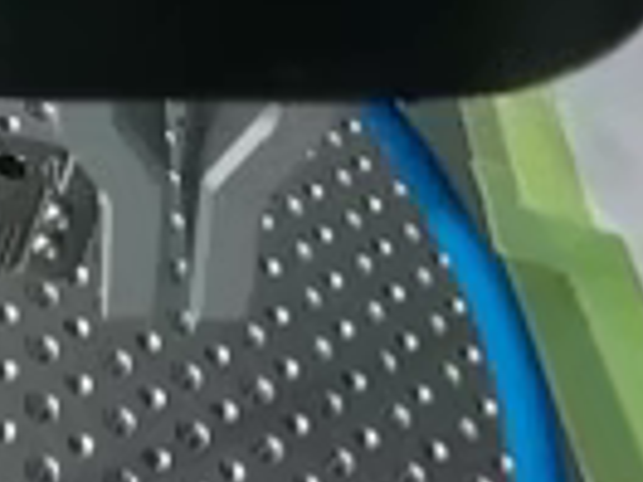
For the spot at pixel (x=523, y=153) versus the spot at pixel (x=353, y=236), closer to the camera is the spot at pixel (x=353, y=236).
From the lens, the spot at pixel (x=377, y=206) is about 0.483 m away.
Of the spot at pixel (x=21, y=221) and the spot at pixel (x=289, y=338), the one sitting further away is the spot at pixel (x=289, y=338).
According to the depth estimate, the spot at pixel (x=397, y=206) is 0.487 m from the camera.
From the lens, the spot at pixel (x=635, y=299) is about 0.501 m away.
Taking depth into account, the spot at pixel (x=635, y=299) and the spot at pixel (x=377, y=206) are 0.088 m apart.
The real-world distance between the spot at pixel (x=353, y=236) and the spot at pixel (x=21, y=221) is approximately 0.236 m.
